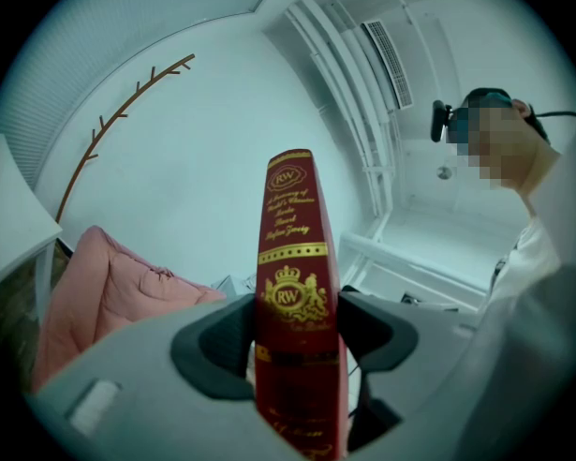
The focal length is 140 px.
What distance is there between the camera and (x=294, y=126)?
45.85 inches

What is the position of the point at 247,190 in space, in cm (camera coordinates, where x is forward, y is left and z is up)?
(111.8, 33.3, 32.9)

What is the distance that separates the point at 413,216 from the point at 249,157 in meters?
2.564

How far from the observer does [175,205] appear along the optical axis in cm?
83.3

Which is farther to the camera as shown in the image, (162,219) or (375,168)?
(375,168)

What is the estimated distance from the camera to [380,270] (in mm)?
1946

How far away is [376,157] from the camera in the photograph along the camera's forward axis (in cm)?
146.2

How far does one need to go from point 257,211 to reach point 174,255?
76.3 centimetres

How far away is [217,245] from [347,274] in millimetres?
1839

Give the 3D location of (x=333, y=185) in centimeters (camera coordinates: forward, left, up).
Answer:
(169.9, -58.5, 58.1)

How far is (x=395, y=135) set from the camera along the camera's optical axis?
4.101ft

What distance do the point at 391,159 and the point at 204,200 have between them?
212.6 cm

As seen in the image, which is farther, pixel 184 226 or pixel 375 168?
pixel 375 168

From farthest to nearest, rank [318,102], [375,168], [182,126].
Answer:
[375,168], [318,102], [182,126]

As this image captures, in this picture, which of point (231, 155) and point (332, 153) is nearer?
point (231, 155)

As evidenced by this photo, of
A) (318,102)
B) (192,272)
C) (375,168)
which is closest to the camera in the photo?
(192,272)

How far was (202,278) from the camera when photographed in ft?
3.569

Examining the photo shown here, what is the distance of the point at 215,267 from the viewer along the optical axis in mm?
1136

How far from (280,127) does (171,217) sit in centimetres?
115.5

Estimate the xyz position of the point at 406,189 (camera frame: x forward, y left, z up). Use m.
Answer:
(1.929, -2.032, 0.692)

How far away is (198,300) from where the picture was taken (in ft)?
1.744

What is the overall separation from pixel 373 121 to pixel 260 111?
1.097 m

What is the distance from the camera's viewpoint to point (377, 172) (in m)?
1.588
